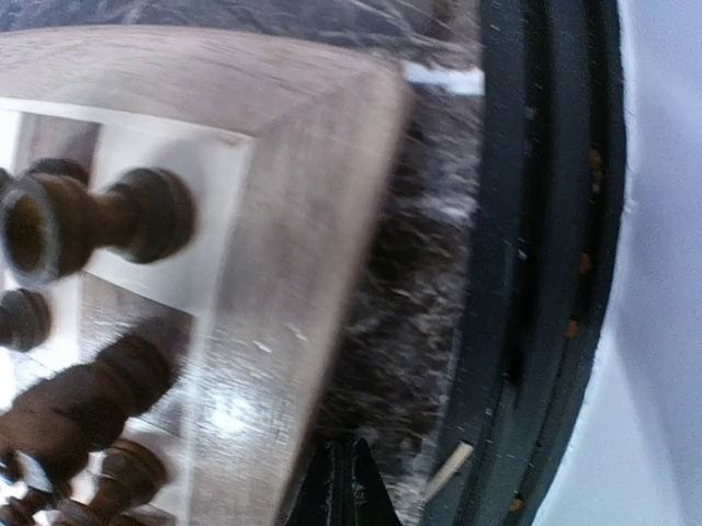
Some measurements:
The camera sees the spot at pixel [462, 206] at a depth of 8.1 centimeters.
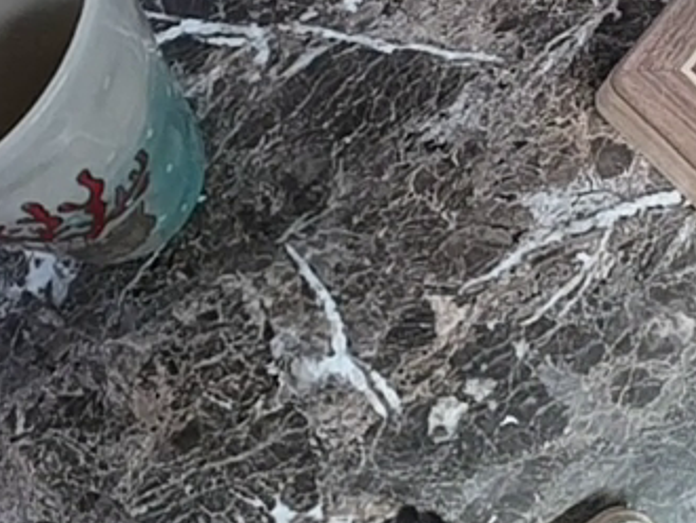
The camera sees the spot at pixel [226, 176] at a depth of 26.6 centimeters.
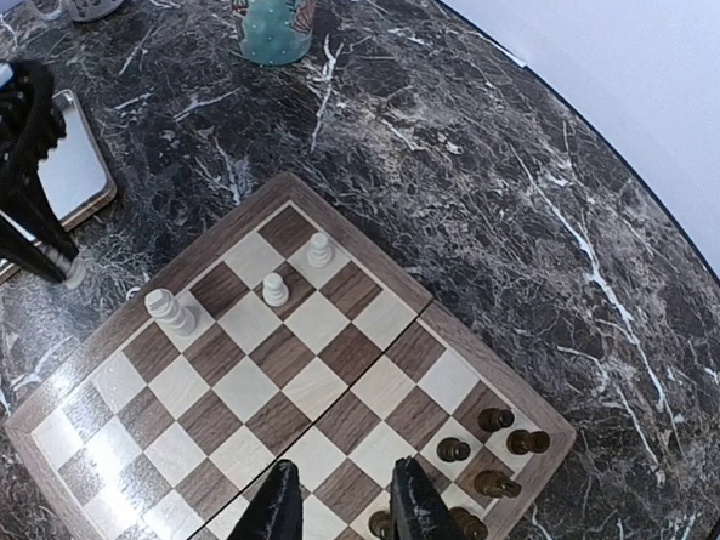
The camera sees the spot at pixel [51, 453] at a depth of 20.3 centimeters.
